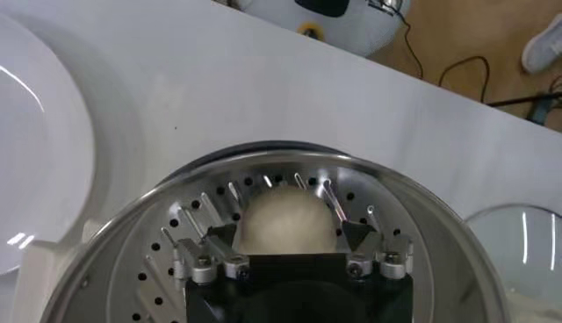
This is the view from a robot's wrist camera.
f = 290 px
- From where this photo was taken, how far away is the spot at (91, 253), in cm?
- roughly 18.8 centimeters
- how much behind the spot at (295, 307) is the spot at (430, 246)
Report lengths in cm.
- roughly 13.5 centimeters
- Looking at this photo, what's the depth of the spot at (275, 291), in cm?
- roughly 12.9 centimeters
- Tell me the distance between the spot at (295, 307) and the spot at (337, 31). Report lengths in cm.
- roughly 82.4 centimeters
